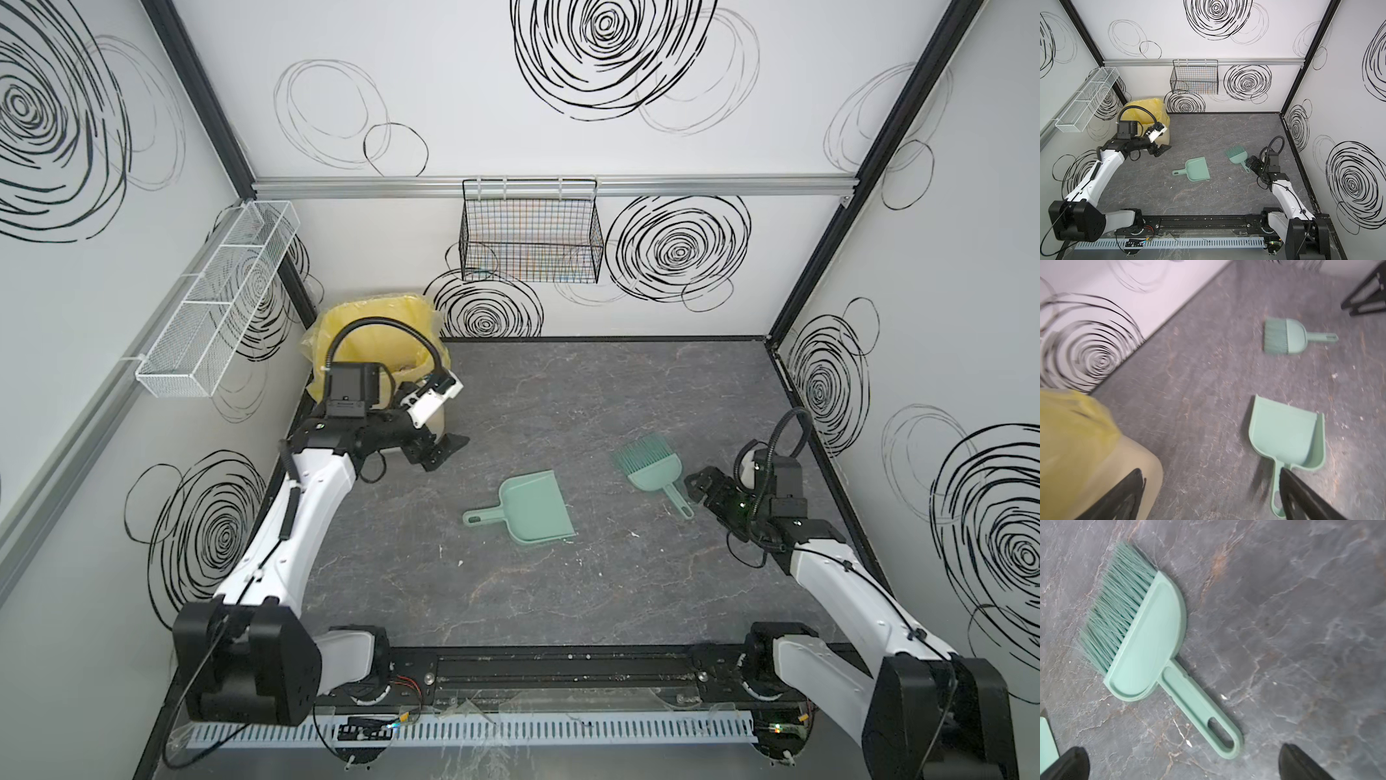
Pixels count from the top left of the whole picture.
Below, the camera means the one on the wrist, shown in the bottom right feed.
<question>How far off are the gripper fingertips from the mint-green plastic brush at [1149, 629] (cm)?</question>
<answer>That's about 11.9 centimeters.</answer>
